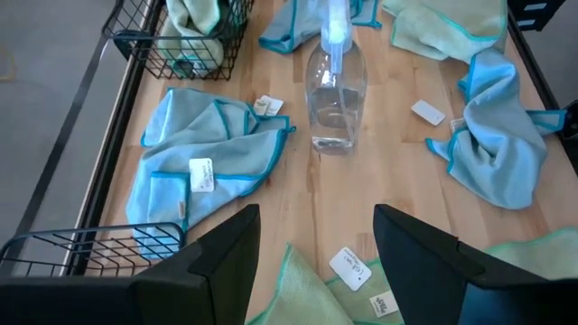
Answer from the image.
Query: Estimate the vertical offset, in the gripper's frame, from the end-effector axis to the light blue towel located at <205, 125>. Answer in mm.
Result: down 50 millimetres
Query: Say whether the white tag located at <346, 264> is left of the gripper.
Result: no
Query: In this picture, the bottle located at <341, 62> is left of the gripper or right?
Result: right
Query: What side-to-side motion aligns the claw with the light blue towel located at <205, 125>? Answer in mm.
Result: left 156 millimetres
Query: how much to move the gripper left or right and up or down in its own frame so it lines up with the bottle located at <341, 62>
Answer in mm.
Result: right 38 millimetres, then up 52 millimetres
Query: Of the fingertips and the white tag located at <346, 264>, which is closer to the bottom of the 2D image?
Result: the white tag located at <346, 264>
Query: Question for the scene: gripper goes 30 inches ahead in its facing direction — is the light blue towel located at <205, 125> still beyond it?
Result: no
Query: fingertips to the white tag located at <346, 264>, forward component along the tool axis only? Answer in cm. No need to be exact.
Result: about 23 centimetres
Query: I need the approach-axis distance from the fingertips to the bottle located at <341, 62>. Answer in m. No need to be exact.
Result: about 0.20 metres
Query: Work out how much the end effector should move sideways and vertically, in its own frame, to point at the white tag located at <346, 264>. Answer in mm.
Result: right 63 millimetres, then down 206 millimetres
